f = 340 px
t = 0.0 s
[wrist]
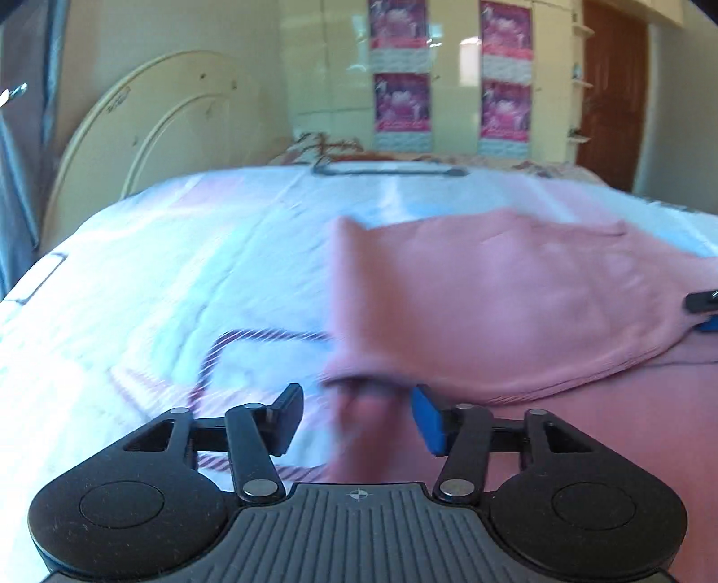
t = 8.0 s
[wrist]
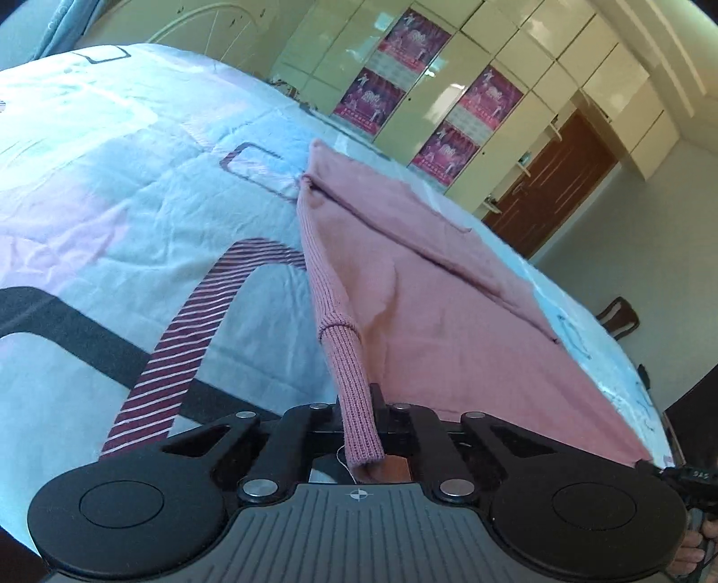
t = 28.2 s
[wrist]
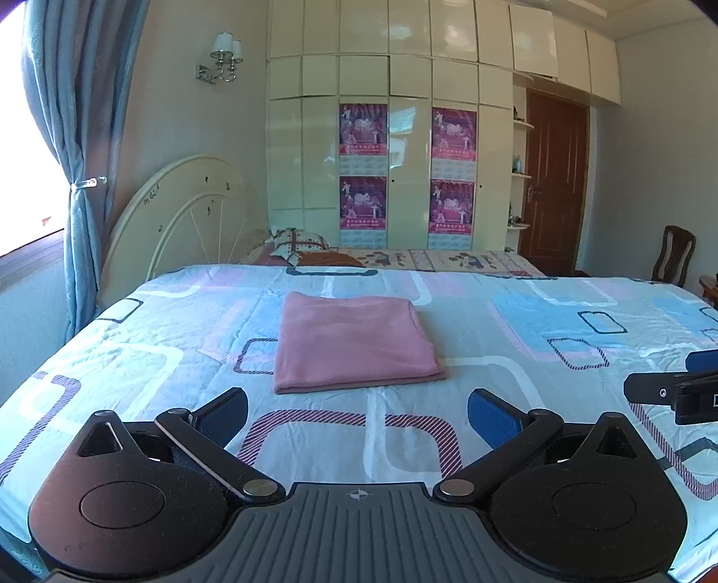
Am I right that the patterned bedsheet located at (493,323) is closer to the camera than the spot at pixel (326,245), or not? Yes.
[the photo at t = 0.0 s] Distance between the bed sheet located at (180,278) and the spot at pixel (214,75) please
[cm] Roughly 123.4 centimeters.
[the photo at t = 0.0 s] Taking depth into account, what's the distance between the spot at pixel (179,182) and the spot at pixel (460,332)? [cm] Roughly 55.3 centimeters.
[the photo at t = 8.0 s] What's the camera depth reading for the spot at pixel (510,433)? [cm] Roughly 8.4 centimeters.
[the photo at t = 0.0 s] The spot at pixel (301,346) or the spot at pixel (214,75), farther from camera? The spot at pixel (214,75).
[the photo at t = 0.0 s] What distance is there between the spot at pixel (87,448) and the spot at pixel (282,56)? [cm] Roughly 247.7 centimeters.
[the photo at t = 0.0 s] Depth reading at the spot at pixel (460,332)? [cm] Roughly 21.9 centimeters.
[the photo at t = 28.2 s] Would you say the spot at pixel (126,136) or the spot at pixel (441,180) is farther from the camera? The spot at pixel (441,180).
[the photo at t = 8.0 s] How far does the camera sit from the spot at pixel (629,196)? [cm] Roughly 253.5 centimeters.
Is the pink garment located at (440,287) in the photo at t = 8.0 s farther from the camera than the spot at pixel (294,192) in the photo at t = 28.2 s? No.
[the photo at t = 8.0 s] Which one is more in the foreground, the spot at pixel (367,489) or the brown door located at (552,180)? The spot at pixel (367,489).
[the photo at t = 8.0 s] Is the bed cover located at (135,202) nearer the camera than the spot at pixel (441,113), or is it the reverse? The bed cover located at (135,202).
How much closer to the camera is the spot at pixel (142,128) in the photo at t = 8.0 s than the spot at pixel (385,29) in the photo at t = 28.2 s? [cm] 174.3 centimeters.
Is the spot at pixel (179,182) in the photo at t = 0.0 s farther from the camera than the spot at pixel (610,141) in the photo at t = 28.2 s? No.
